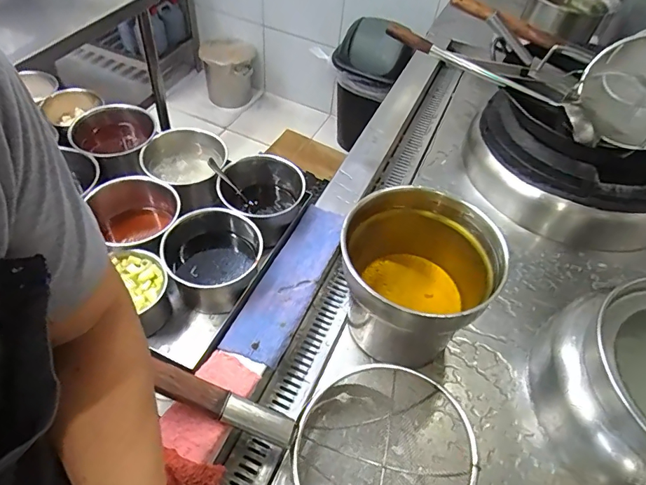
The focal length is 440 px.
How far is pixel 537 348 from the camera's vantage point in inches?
30.23

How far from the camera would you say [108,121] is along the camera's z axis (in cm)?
89.5

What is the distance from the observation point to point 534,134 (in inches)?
37.46

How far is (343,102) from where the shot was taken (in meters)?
1.941

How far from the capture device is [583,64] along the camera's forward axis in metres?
1.101

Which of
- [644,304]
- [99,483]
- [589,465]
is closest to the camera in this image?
[99,483]

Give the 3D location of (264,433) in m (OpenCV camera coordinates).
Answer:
(-0.078, 0.256, 0.587)

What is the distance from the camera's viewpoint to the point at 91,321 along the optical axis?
36.1cm

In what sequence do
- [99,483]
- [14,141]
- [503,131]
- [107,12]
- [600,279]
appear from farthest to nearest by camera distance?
1. [107,12]
2. [503,131]
3. [600,279]
4. [99,483]
5. [14,141]

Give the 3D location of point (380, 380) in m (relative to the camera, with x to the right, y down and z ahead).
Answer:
(0.092, 0.218, 0.695)

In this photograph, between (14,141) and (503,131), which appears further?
(503,131)

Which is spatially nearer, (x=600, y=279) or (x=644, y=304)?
(x=644, y=304)

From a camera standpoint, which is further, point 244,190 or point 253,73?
point 253,73

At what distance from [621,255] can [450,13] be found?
93.6 centimetres

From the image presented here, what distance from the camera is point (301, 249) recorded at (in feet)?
2.574

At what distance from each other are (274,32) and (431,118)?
1121 millimetres

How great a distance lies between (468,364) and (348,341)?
20.7cm

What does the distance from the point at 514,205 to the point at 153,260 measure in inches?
30.36

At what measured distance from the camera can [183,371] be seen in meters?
0.595

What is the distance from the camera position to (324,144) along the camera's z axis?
216.5 centimetres

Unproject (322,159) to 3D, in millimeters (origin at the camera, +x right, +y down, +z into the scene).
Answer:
(-2, -405, 2137)

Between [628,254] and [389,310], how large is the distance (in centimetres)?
71.4

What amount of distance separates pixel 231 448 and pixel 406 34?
0.874 m
